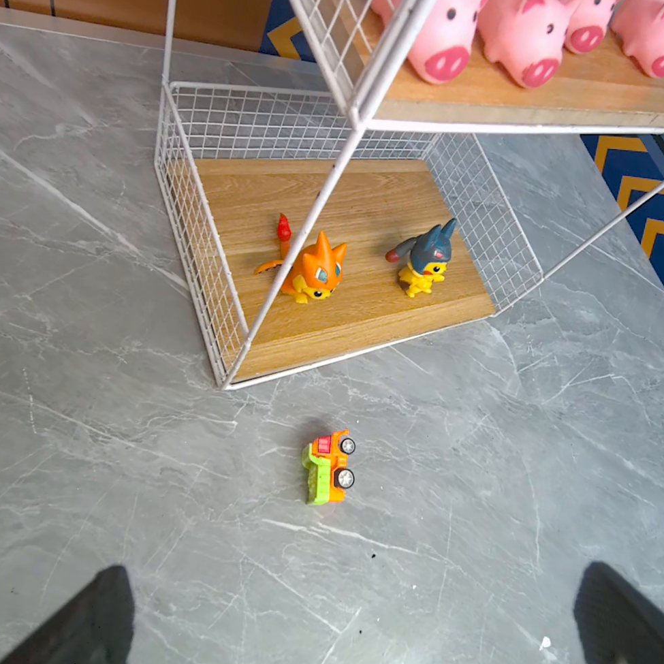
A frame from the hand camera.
Q: how far are the fingertips from the orange car seen at 332,477, in meters?

0.23 metres

